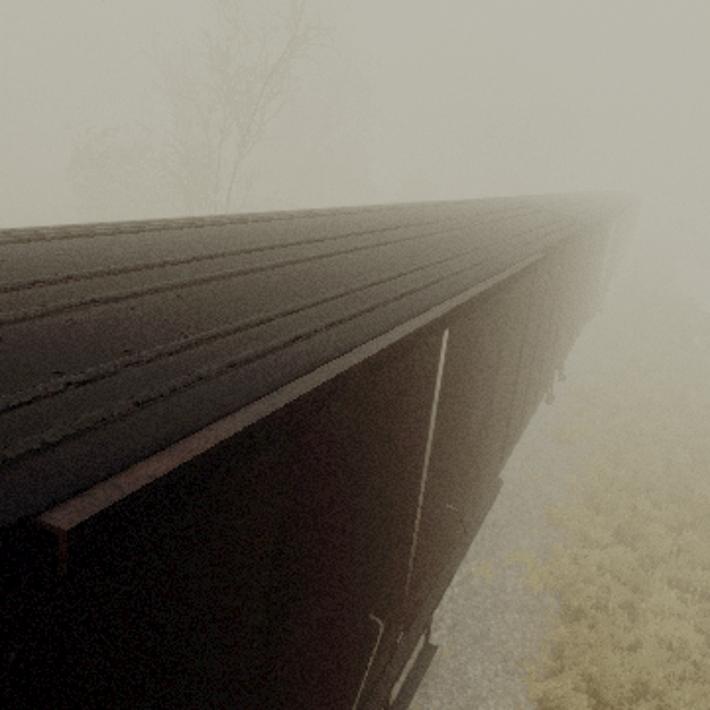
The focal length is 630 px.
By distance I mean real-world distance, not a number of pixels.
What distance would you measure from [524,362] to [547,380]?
362cm

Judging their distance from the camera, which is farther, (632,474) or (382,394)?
(632,474)

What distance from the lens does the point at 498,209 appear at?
11.6m

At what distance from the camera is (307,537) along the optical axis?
3.80 meters

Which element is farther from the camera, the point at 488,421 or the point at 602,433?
the point at 602,433

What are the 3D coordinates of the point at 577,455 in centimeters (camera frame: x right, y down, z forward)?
(505, 224, 1383)

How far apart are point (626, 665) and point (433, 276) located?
6.10 metres

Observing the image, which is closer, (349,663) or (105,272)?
(105,272)

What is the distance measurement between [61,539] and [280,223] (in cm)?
468

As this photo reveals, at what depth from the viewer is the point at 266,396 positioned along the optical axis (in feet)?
9.62

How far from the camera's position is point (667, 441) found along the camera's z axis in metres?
15.5

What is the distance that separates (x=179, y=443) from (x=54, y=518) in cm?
53

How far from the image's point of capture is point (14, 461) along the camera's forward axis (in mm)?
2149

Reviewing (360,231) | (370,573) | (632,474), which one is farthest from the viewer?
(632,474)

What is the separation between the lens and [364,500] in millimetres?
4509

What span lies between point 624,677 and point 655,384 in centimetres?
1333

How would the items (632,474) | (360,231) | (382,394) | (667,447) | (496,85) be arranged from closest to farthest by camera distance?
(382,394), (360,231), (632,474), (667,447), (496,85)

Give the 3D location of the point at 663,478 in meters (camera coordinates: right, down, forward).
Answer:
(7.01, 2.80, 13.62)

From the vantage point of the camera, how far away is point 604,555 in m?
10.5

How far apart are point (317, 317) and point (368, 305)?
0.49 meters
